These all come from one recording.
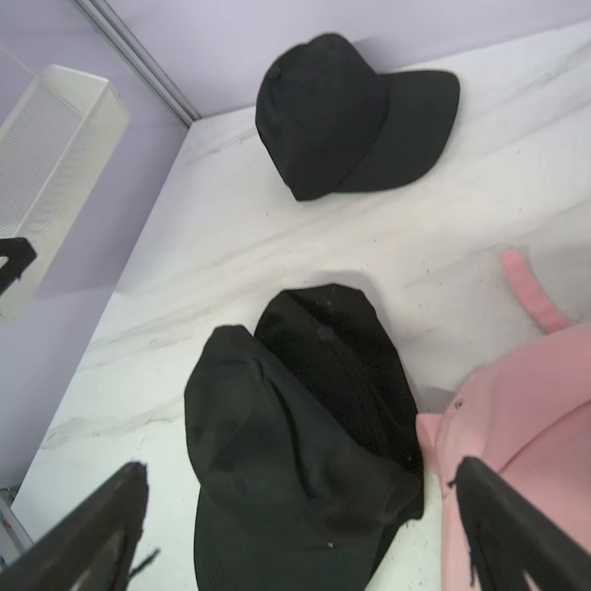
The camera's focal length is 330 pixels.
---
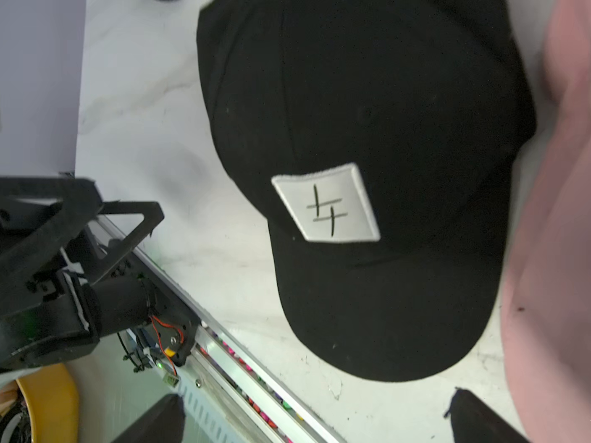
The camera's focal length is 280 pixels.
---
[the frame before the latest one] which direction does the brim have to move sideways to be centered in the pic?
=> Left
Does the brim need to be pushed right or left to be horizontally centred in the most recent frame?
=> Left
